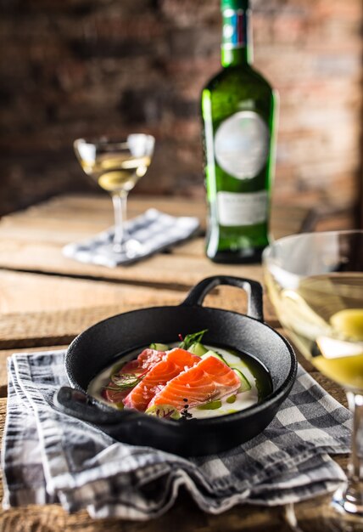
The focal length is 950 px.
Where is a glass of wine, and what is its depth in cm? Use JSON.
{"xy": [117, 178], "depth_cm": 110.9}
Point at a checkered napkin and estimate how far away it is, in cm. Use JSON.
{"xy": [140, 231], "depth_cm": 121.4}
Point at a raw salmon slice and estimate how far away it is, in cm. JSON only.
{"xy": [198, 385], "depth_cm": 65.8}
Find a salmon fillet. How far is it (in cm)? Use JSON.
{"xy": [159, 377], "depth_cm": 67.2}
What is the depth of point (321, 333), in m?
0.58
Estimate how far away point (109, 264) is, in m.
1.08
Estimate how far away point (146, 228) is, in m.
1.23
